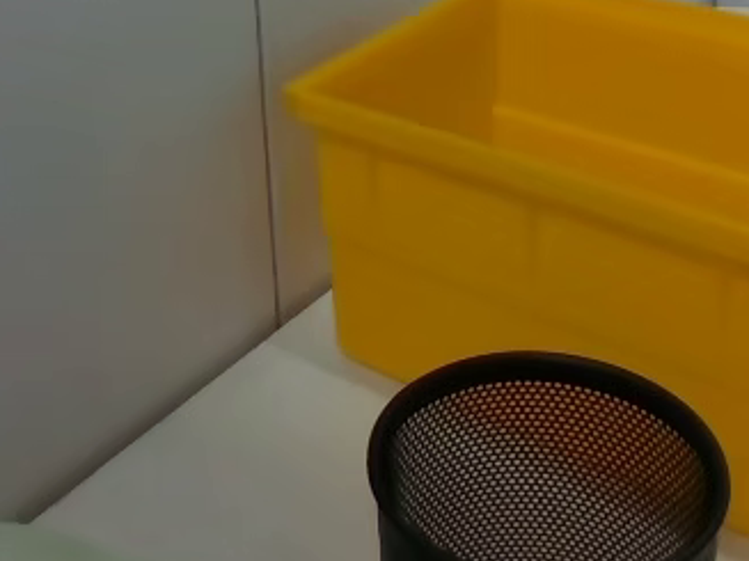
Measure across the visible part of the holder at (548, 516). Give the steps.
True span ≈ 7.6 cm
Edges: (379, 514), (724, 514)
Apparent span = 724 - 379 = 345 px
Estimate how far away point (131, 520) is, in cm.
47.0
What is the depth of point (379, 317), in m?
0.506
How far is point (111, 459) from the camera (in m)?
0.501
